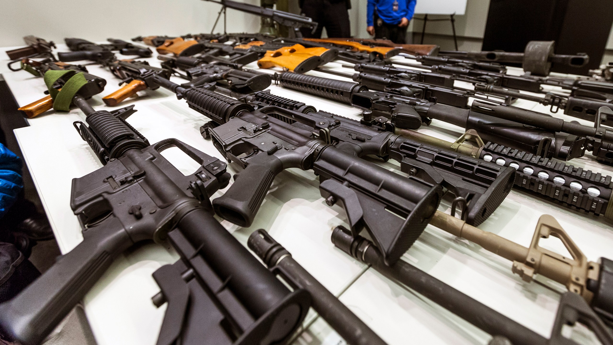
> Which has the lower depth value, the black rifle at x=440, y=112 or the ribbed handguard at x=320, y=86?
A. the black rifle
B. the ribbed handguard
A
> What does the pistol grip at x=247, y=192 measure lengthwise?
A. 85 mm
B. 119 mm
B
> Is the breadth of the ribbed handguard at x=320, y=86 smaller than 20 mm?
A. No
B. Yes
A
> Distance of the ribbed handguard at x=320, y=86 relative to the pistol grip at x=247, y=192?
A. 302 mm
B. 520 mm
B
> What's the range from the camera to the pistol grip at x=247, y=192?
A. 973 mm
B. 516 mm
C. 274 mm
B
